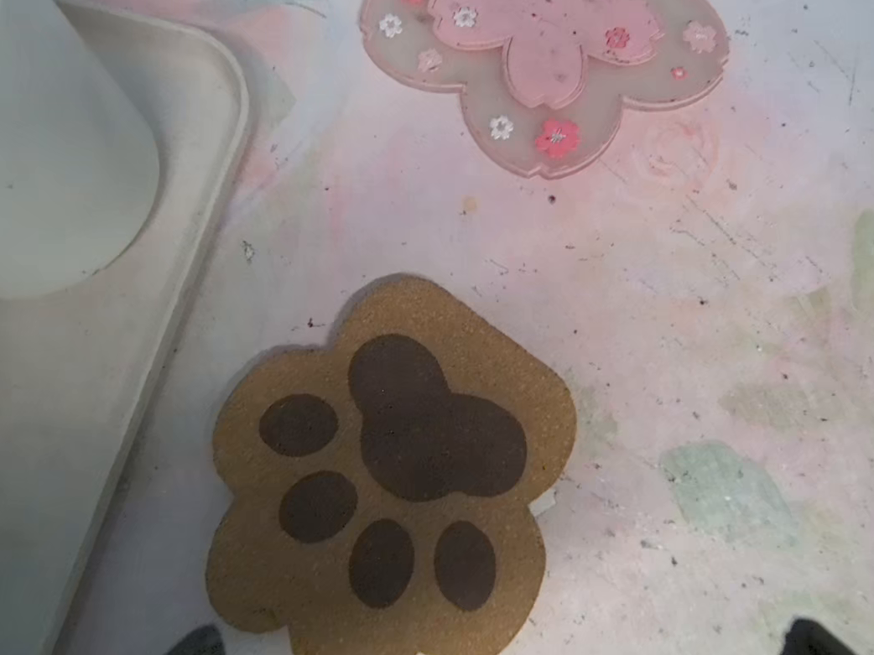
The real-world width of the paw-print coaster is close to 120 mm.
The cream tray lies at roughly 188 mm from the camera.
